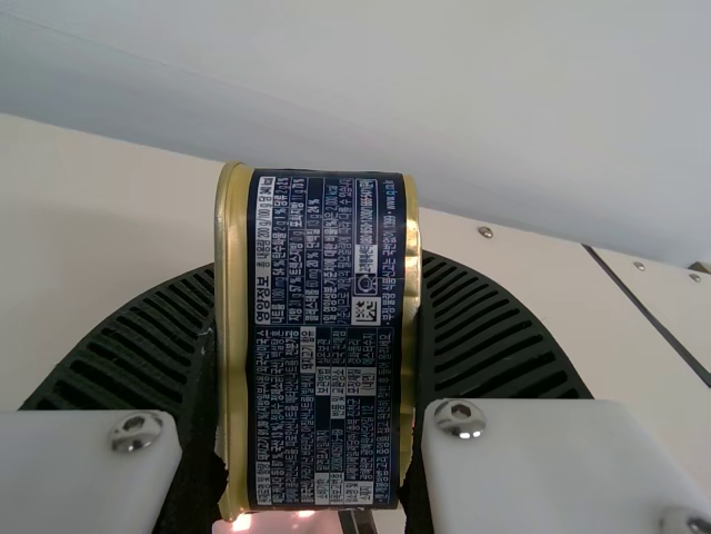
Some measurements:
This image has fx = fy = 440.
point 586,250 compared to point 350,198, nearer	point 350,198
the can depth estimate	4 in
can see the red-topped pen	NO
